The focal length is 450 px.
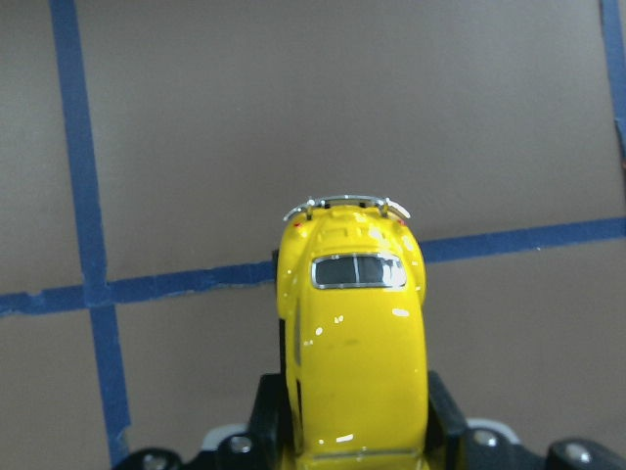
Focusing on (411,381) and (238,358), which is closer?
(411,381)

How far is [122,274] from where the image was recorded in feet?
0.603

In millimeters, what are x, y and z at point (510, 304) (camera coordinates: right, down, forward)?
(85, 32, 202)

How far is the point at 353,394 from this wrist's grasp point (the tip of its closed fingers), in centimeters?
3.8

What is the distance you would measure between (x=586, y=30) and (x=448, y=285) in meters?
0.135

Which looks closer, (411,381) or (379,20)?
(411,381)

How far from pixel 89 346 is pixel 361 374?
0.391 ft

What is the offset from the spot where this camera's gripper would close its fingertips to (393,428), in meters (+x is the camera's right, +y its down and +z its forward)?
(0.010, -0.006, -0.034)

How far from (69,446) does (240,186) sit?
0.125 metres

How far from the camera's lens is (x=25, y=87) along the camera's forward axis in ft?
0.595

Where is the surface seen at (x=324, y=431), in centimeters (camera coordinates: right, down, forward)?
(0.1, 5.5, 12.5)

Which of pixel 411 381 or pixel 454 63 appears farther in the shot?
pixel 454 63

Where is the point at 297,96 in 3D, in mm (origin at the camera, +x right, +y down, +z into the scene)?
(-9, -58, 193)

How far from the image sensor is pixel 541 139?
0.205m

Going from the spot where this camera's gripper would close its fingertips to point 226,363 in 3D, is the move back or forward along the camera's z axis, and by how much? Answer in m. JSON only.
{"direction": "forward", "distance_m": 0.028}

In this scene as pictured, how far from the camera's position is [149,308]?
18.5 centimetres

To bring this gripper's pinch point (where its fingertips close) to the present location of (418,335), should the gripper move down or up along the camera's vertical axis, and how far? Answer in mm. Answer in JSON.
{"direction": "up", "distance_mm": 31}

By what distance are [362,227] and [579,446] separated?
78 millimetres

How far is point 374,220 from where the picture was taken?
0.465ft

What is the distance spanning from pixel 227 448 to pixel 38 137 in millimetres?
147

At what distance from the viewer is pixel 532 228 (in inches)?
8.01

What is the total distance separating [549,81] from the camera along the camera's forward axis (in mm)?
206

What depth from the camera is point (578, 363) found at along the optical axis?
20.4 centimetres

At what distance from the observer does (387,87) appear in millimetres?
198
